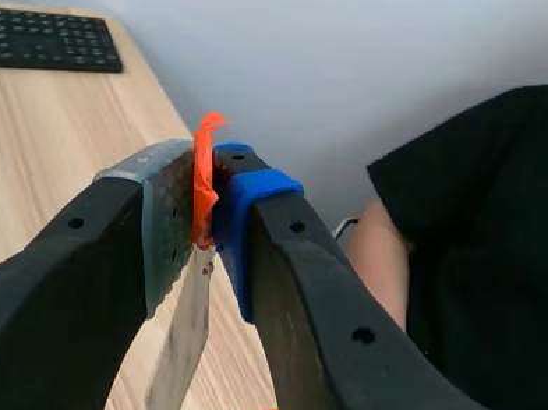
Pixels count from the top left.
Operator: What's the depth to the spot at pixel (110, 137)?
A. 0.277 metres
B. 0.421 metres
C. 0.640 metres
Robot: C
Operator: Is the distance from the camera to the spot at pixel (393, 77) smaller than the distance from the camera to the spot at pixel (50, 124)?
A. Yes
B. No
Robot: B
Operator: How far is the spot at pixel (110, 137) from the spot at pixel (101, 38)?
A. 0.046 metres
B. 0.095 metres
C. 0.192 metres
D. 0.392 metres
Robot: C
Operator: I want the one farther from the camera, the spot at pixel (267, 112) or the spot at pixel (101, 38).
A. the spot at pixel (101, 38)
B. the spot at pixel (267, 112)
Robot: B
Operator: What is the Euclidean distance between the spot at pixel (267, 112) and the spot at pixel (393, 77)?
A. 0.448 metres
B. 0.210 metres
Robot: B
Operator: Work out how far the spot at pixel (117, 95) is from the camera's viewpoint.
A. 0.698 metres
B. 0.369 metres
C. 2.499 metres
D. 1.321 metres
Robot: A
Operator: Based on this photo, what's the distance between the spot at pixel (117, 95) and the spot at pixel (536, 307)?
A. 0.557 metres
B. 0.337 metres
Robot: A
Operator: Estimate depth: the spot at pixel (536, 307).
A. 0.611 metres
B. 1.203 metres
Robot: A
